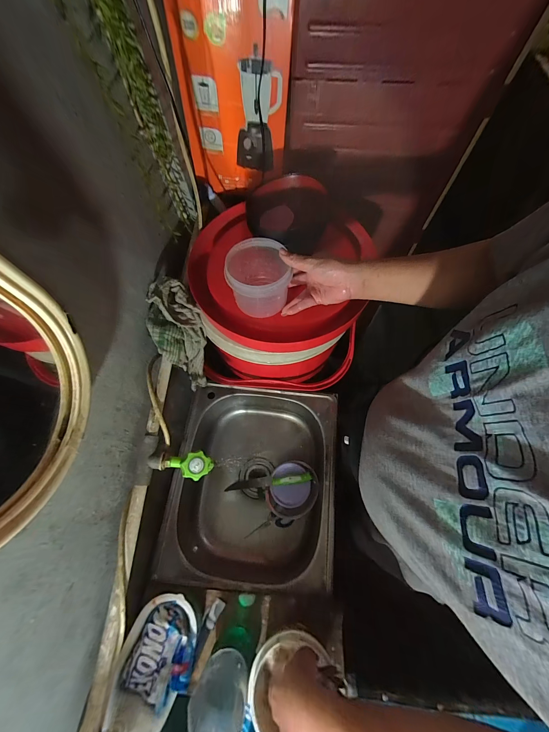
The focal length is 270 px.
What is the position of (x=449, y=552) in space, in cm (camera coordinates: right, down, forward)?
(14.7, 15.6, 22.4)

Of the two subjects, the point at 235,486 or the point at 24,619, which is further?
the point at 235,486

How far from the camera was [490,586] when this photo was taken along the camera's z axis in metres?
0.188

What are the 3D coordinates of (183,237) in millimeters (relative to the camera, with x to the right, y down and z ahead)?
(-226, -320, 667)

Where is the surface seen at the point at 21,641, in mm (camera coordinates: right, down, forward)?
(-297, 323, 313)

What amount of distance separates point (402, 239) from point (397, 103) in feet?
1.050

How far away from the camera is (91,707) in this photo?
387 mm

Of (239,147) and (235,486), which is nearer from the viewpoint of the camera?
(239,147)

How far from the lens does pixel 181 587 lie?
0.579 meters

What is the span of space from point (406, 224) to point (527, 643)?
805mm

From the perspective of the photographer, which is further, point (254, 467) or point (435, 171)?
point (254, 467)

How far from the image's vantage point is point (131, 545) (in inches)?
17.76

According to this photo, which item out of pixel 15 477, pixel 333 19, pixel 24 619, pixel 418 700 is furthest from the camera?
pixel 15 477

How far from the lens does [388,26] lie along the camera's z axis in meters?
0.407

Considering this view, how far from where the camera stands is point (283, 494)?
75.4cm

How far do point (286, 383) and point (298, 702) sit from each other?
51.0 centimetres

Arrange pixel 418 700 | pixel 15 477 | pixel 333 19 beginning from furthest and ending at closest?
pixel 15 477, pixel 418 700, pixel 333 19

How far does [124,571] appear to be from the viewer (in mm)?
435

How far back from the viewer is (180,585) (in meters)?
0.579

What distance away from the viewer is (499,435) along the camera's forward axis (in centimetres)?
21.0

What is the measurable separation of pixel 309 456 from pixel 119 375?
0.577 meters

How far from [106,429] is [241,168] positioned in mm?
656

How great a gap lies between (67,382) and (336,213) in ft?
2.228
